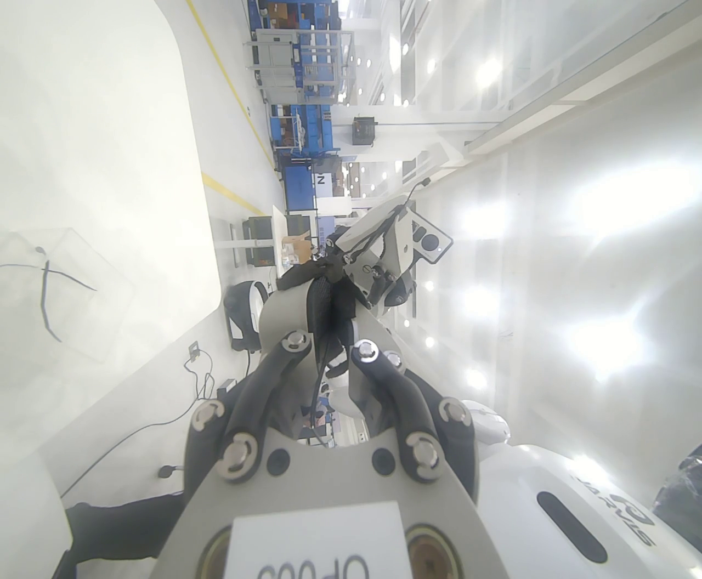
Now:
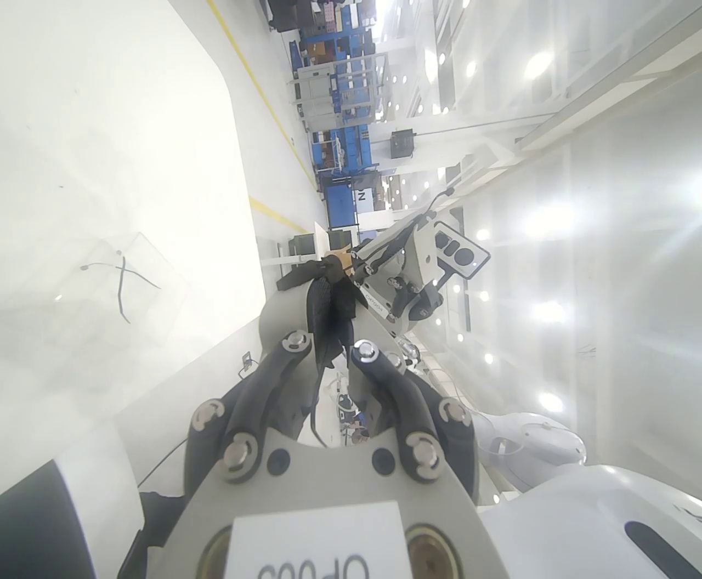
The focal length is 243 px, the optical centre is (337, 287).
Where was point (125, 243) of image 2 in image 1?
[51, 240]
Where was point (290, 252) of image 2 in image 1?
[245, 235]
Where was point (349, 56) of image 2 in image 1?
[313, 26]
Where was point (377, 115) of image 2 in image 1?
[340, 96]
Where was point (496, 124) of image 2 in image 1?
[450, 125]
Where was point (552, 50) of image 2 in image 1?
[500, 62]
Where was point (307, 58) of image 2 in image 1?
[267, 19]
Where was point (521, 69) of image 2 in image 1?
[474, 75]
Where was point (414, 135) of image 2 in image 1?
[376, 124]
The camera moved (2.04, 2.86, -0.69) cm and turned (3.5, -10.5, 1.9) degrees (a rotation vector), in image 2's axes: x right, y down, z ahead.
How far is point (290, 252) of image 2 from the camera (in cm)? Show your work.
Match in image 1: (245, 235)
Lens distortion: small
Without the rotation = (245, 235) rotated by (-3.5, 10.5, -1.9) degrees = (292, 255)
Parallax in y = 255 − 252 = 3 px, too small to triangulate
Depth by eye ≈ 327.2 cm
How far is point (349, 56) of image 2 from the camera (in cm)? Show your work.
Match in image 1: (313, 26)
Lens distortion: small
Without the rotation = (313, 26) rotated by (-3.5, 10.5, -1.9) degrees = (350, 57)
Parallax in x = 350 − 349 = 1 px, too small to triangulate
Depth by eye ≈ 451.5 cm
